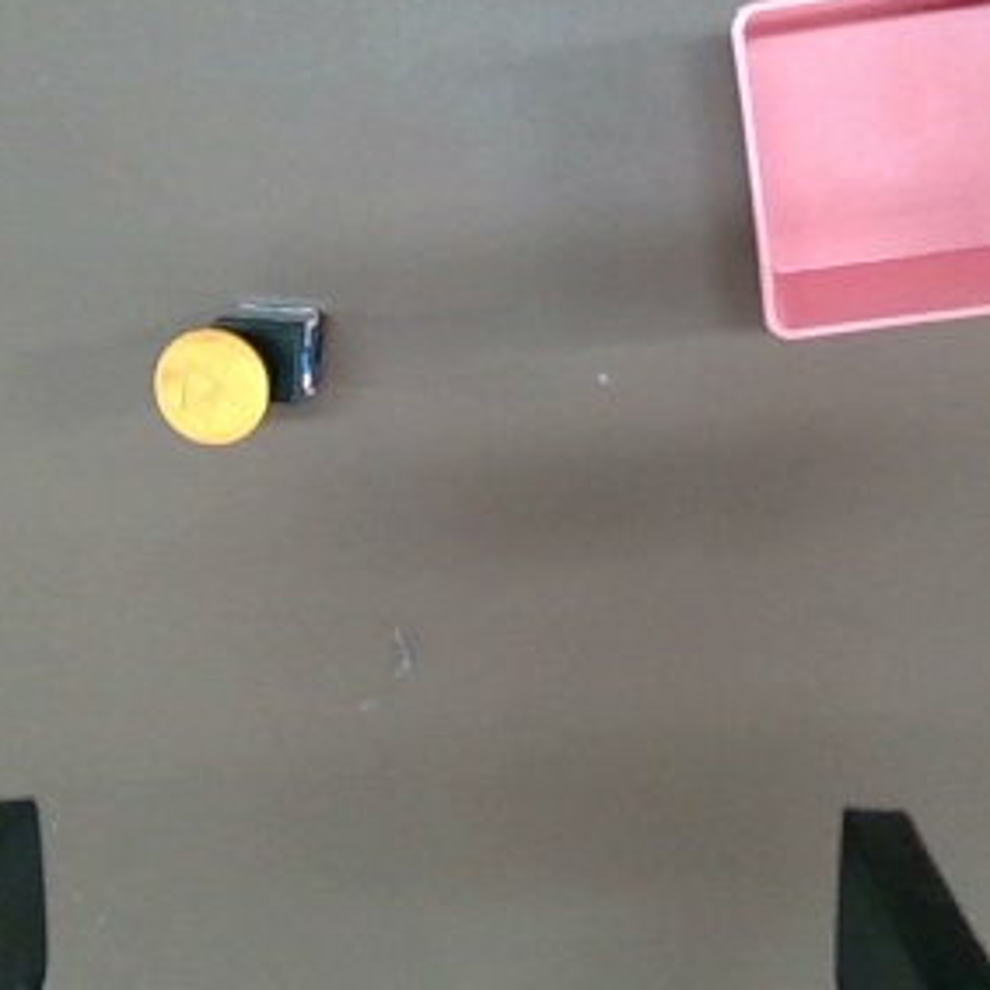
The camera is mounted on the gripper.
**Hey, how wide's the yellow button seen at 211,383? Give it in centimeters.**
3.5 cm

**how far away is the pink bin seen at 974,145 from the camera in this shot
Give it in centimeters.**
49.6 cm

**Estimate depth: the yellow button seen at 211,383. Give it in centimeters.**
41.2 cm

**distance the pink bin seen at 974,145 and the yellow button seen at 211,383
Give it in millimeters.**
285 mm

